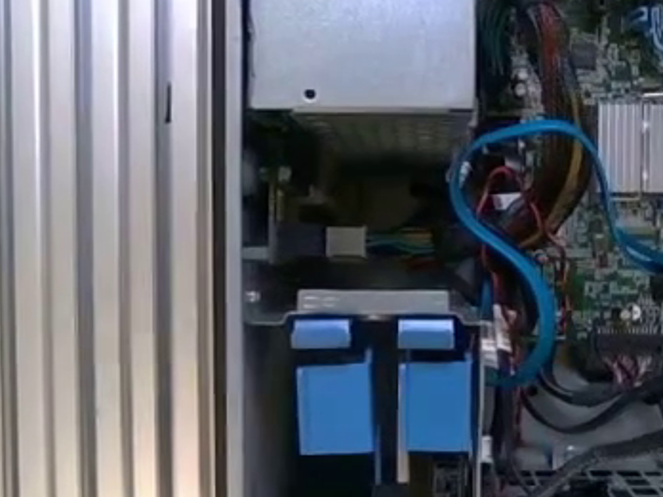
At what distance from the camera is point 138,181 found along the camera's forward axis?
384 mm

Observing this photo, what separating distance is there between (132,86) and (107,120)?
0.068 ft

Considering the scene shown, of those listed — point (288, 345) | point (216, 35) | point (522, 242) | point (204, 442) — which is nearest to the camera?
point (216, 35)

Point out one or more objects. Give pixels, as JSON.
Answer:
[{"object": "blue cable", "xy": [515, 254]}]

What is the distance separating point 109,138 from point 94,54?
0.041 m

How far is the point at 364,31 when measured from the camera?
212 millimetres

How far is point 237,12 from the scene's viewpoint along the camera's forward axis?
0.686ft

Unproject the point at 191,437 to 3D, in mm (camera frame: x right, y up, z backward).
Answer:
(-68, -93, -378)

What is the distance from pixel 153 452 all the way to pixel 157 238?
105 mm

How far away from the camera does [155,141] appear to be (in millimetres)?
383

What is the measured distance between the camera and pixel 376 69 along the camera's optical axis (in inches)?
8.32

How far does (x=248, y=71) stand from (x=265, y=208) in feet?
0.144

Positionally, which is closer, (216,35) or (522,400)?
(216,35)

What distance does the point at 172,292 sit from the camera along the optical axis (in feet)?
1.250

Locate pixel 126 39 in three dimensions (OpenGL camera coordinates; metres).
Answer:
(-0.098, 0.101, -0.385)

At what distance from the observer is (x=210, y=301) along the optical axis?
379 millimetres

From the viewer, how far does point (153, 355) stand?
38.1cm

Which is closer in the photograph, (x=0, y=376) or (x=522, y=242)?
(x=522, y=242)
